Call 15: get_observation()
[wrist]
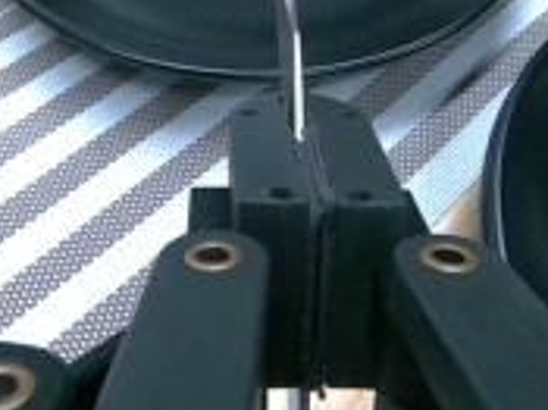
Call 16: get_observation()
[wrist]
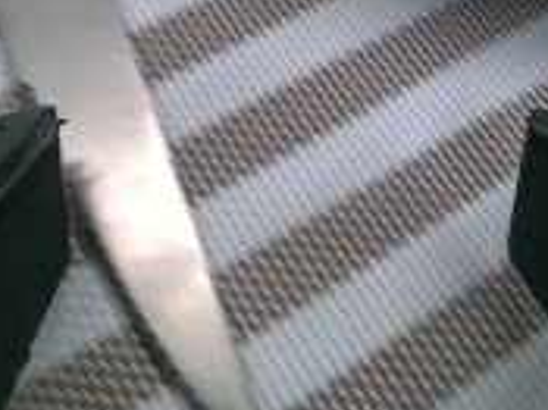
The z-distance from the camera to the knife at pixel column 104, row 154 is four inches.
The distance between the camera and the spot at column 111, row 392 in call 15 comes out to two inches.
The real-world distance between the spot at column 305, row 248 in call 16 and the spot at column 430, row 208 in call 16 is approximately one inch.
